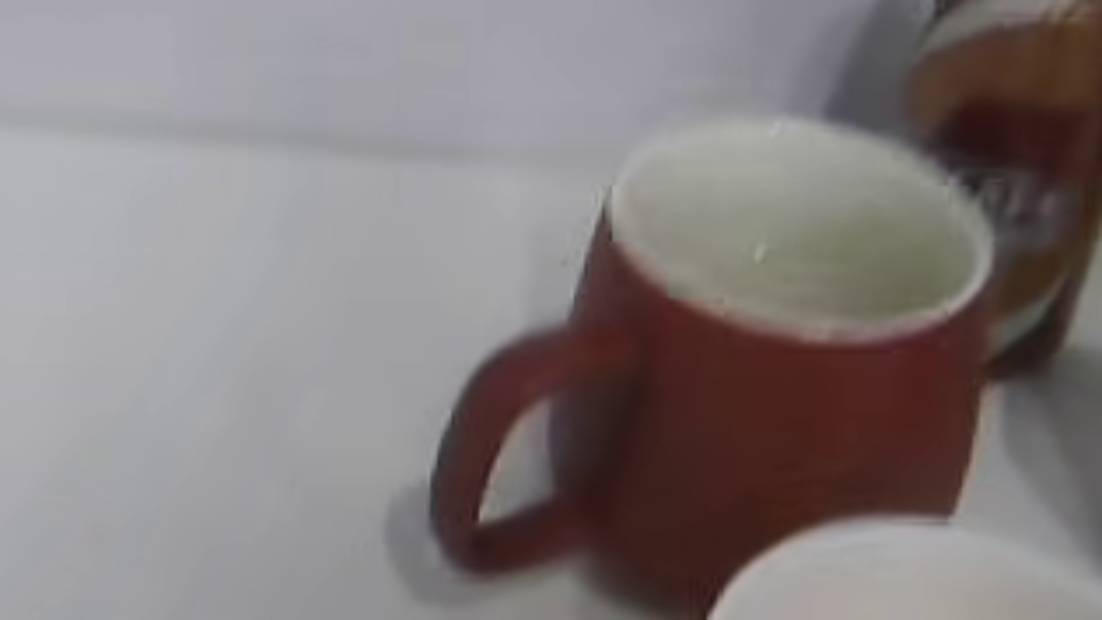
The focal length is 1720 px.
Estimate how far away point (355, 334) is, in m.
0.429
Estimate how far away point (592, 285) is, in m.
0.342
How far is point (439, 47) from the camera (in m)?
0.493
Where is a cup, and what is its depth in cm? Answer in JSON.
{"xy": [760, 373], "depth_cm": 31.4}
